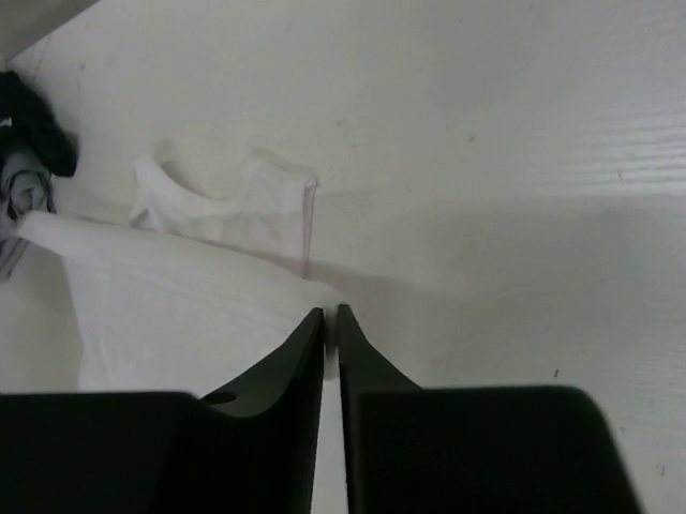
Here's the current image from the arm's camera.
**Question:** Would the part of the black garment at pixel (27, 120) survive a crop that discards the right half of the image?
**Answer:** yes

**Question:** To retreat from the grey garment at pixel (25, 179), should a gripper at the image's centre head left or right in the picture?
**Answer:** right

